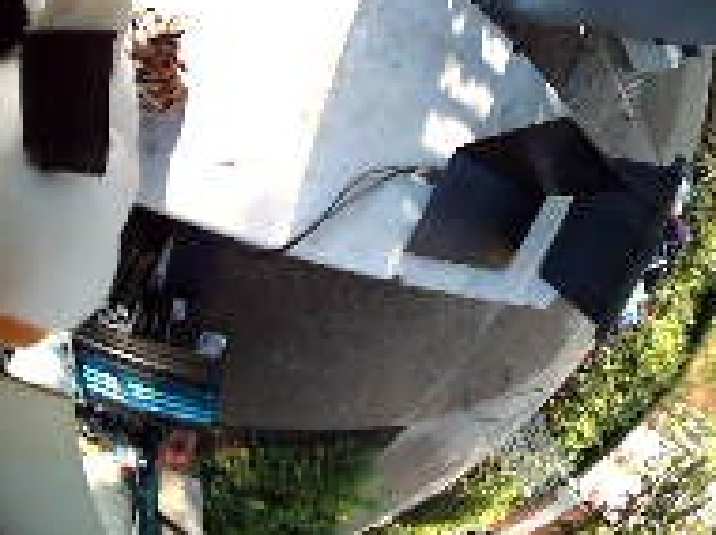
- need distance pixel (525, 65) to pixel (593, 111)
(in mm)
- 1225 mm.
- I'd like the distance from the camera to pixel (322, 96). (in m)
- 0.386 m.
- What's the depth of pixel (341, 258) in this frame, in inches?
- 22.7 in.
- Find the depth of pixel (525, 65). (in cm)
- 44.1 cm.
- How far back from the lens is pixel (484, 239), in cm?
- 64.2 cm.
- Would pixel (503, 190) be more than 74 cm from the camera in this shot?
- No.
